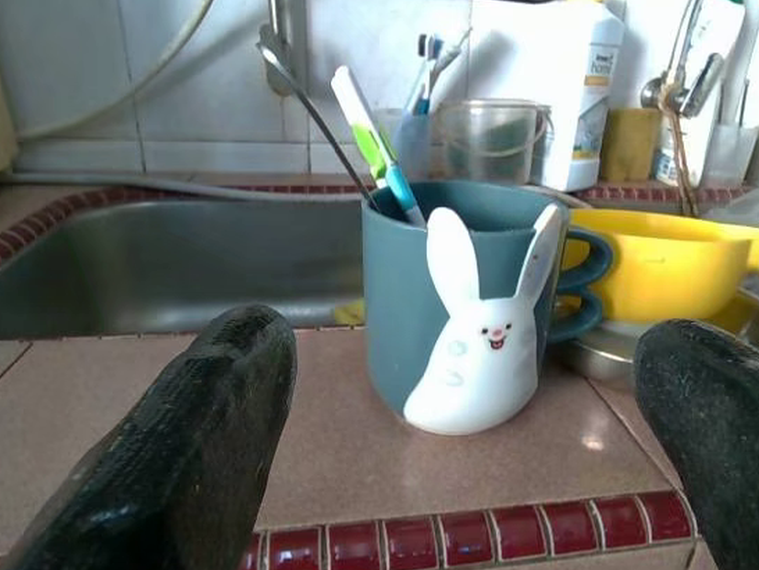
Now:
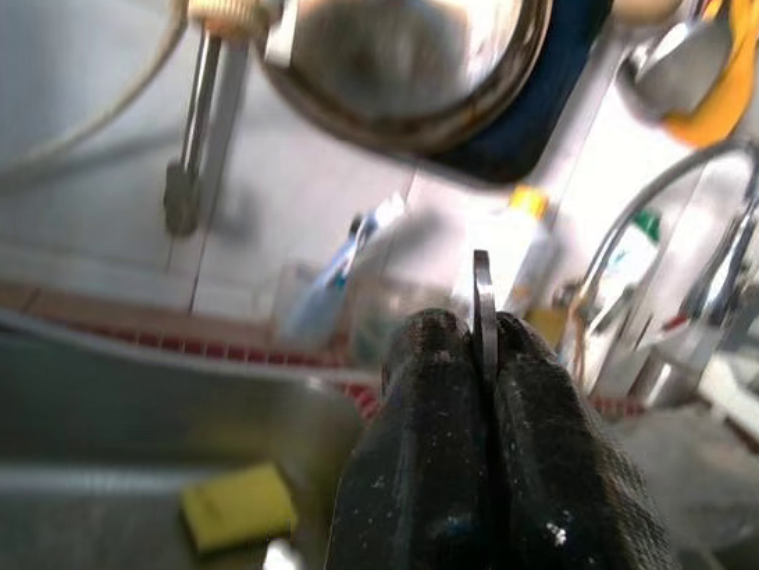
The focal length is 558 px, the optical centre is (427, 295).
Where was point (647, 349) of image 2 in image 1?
[755, 130]
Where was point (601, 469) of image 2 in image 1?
on the gripper
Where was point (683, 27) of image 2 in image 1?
out of view
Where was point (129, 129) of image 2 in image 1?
[226, 17]
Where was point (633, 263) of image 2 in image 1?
[718, 32]
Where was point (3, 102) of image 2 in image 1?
[136, 19]
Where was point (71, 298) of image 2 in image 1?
[219, 174]
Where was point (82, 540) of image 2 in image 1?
hidden
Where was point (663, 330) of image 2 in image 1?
out of view
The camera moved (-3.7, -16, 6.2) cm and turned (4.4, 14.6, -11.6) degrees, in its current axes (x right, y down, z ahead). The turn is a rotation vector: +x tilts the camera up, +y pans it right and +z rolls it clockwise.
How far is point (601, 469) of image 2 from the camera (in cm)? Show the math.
Same point in image 1: it moves with the camera, so can't triangulate
Depth by eye ≈ 6.0 cm
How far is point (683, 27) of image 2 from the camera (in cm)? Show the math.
Same point in image 1: out of view, so can't triangulate
Depth by eye ≈ 54.9 cm
